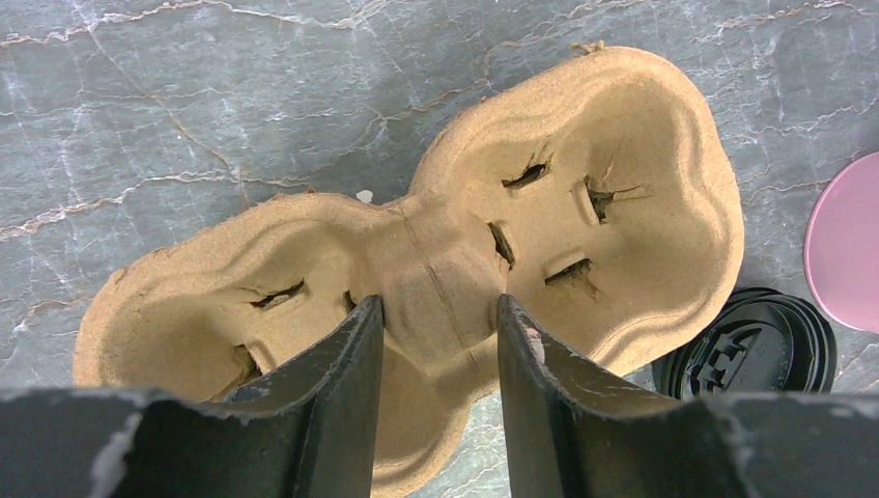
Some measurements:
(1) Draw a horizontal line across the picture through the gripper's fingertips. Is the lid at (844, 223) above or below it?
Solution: Above.
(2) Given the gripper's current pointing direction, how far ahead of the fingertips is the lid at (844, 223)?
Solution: 8.7 cm.
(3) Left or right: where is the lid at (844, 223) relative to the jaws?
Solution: Right.
